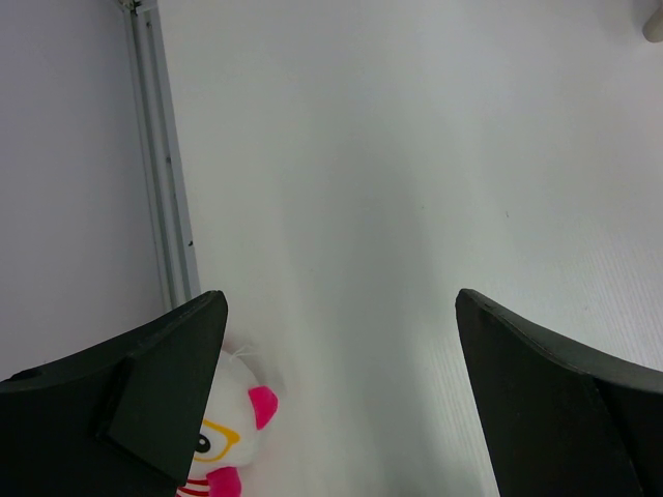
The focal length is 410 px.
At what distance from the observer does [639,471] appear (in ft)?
0.200

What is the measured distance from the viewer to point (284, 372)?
0.441 metres

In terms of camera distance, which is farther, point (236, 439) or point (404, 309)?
point (404, 309)

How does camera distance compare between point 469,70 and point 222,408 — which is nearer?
point 222,408

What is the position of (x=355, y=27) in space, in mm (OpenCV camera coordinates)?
(22, -258, 467)

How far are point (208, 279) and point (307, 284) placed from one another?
0.119 metres

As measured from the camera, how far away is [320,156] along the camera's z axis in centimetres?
45.9

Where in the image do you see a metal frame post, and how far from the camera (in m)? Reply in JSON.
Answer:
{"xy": [167, 187], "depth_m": 0.516}

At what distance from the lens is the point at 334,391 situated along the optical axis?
1.405 feet

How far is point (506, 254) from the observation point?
1.344ft

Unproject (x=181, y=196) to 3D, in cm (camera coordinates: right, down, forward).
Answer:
(-19.2, -6.6, 50.0)

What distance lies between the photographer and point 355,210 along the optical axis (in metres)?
0.444

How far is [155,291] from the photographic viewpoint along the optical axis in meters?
0.509

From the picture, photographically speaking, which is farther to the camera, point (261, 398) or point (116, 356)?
point (261, 398)

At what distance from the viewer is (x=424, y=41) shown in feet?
1.474

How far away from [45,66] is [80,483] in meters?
0.488

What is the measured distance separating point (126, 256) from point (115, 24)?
1.073ft

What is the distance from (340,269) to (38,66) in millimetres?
373
